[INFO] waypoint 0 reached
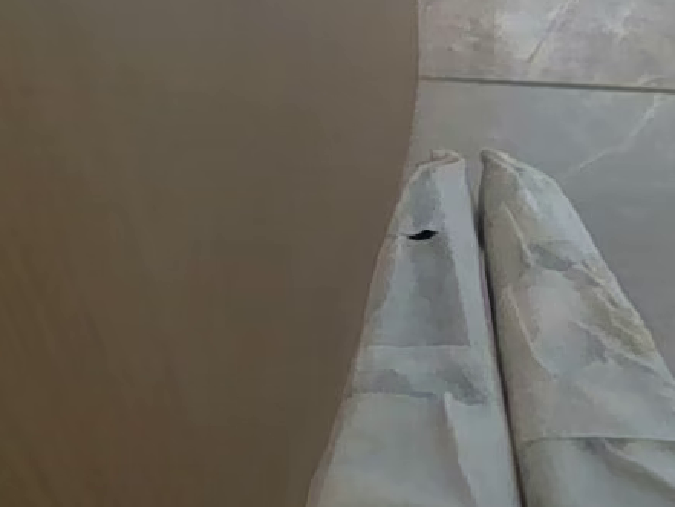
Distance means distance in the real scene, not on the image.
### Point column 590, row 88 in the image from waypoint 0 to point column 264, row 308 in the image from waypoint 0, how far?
854 millimetres

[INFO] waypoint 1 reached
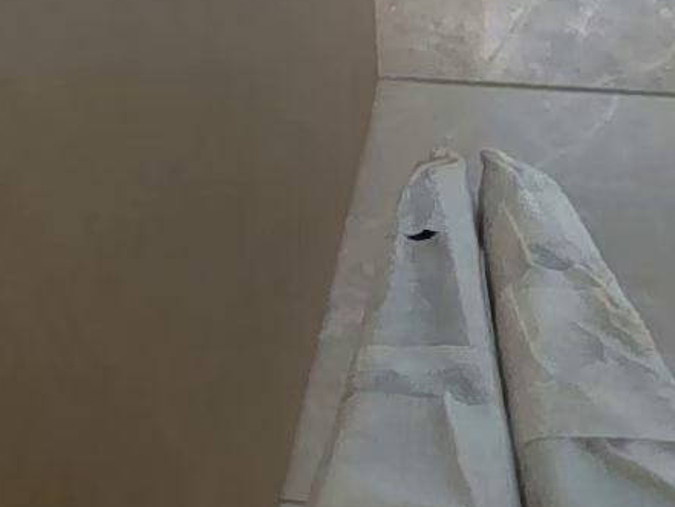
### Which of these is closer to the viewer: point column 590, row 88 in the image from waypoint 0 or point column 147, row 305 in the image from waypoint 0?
Point column 147, row 305 in the image from waypoint 0

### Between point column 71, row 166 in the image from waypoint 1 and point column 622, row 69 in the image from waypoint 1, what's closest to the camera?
Point column 71, row 166 in the image from waypoint 1

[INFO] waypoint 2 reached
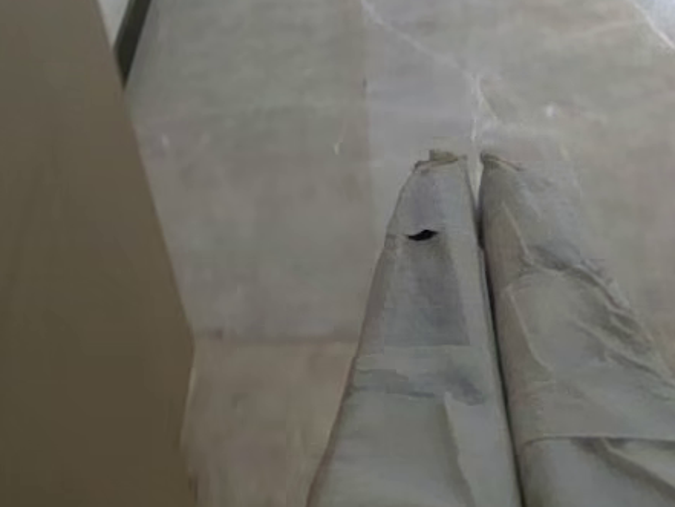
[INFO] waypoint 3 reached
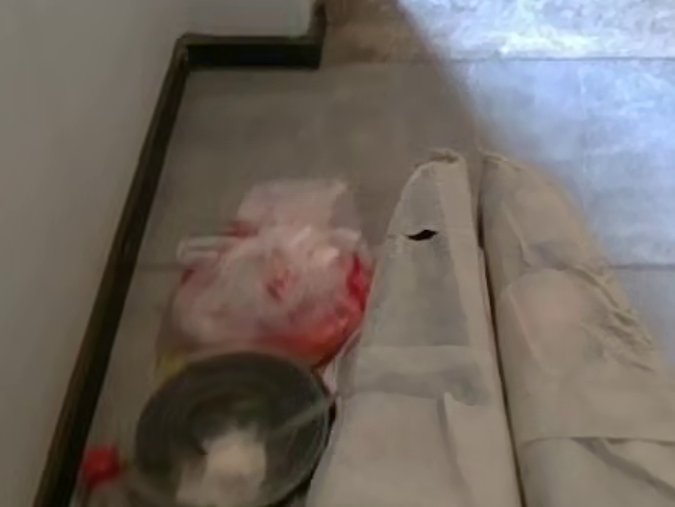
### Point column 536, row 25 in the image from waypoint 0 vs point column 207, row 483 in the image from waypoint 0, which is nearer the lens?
Point column 207, row 483 in the image from waypoint 0

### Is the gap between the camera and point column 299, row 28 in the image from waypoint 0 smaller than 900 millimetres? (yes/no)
Yes

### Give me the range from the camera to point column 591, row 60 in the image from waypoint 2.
1303 millimetres

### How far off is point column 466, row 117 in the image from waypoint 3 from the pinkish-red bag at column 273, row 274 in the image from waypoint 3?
421 millimetres

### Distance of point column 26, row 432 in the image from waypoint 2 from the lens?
441 millimetres

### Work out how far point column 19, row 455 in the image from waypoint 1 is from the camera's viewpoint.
386 millimetres

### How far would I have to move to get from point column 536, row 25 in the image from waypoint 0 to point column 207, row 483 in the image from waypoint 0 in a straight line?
1064 millimetres

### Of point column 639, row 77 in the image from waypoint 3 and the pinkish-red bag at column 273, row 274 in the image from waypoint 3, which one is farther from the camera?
Point column 639, row 77 in the image from waypoint 3

